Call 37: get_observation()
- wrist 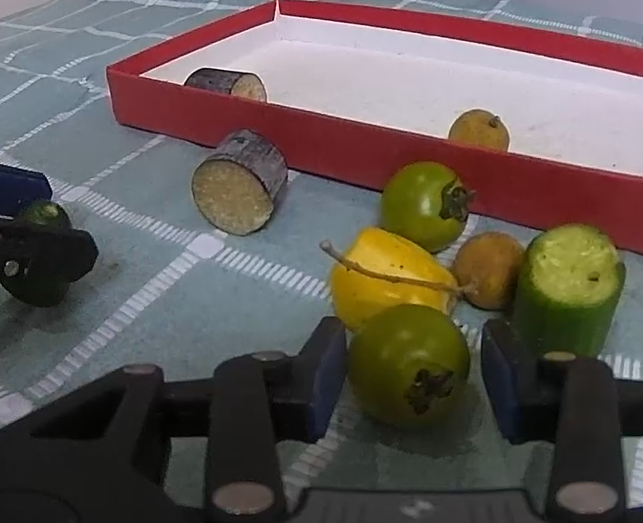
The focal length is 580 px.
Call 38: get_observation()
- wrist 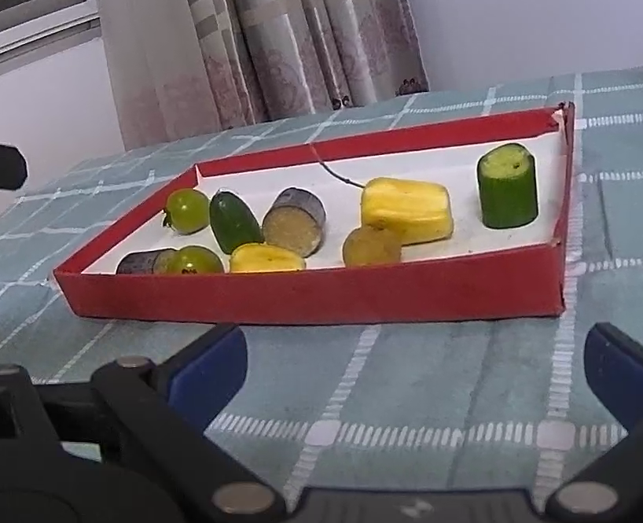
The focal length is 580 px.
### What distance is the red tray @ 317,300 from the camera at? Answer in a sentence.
In camera coordinates, the red tray @ 317,300 has a depth of 27.3 centimeters.

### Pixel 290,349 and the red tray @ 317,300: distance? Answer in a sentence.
As the crow flies, pixel 290,349 to the red tray @ 317,300 is 2.8 centimeters.

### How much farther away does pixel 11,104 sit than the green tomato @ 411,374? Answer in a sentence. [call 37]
Along the optical axis, pixel 11,104 is offset behind the green tomato @ 411,374 by 23.4 centimeters.

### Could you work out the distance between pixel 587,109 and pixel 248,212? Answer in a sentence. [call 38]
The Euclidean distance from pixel 587,109 to pixel 248,212 measures 29.8 centimeters.

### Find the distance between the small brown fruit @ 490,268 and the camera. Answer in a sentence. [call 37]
From the lens, the small brown fruit @ 490,268 is about 19.0 centimeters away.

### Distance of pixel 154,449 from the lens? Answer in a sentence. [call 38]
The distance between the lens and pixel 154,449 is 7.1 centimeters.

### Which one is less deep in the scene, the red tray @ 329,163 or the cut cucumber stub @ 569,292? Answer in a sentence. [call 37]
From the camera's viewpoint, the closer of the red tray @ 329,163 and the cut cucumber stub @ 569,292 is the cut cucumber stub.

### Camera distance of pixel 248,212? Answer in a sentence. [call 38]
Measured from the camera, pixel 248,212 is 38.0 centimeters away.

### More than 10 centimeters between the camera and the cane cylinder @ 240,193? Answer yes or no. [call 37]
Yes

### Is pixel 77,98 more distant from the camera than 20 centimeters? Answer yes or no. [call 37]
Yes

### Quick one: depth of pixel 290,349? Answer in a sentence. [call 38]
As far as I can tell, pixel 290,349 is 27.9 centimeters from the camera.

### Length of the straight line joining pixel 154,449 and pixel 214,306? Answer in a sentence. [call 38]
The actual distance between pixel 154,449 and pixel 214,306 is close to 23.8 centimeters.

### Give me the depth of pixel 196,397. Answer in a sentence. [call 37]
As far as I can tell, pixel 196,397 is 9.4 centimeters from the camera.

